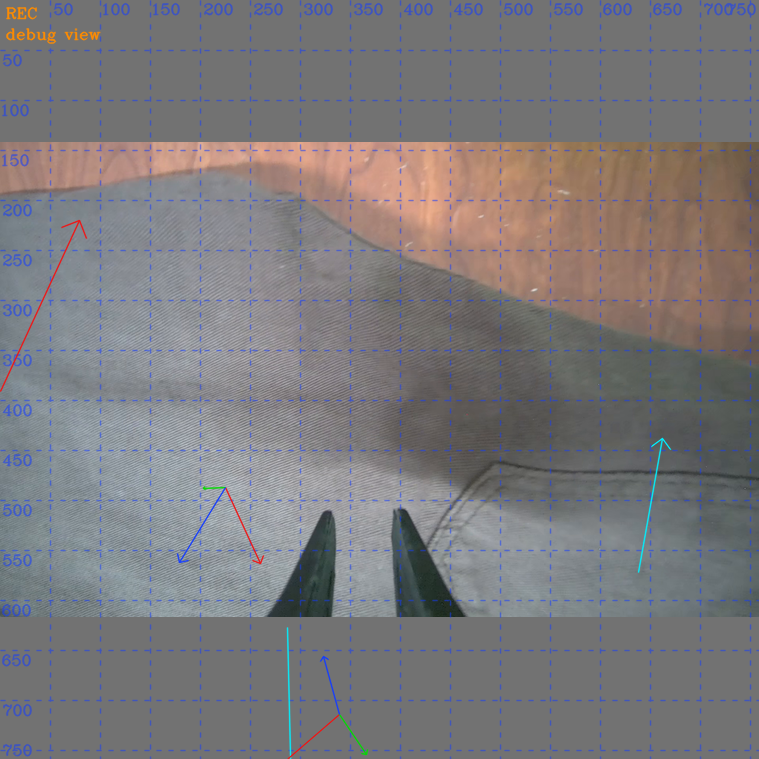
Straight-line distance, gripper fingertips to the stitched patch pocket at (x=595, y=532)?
About 112 mm.
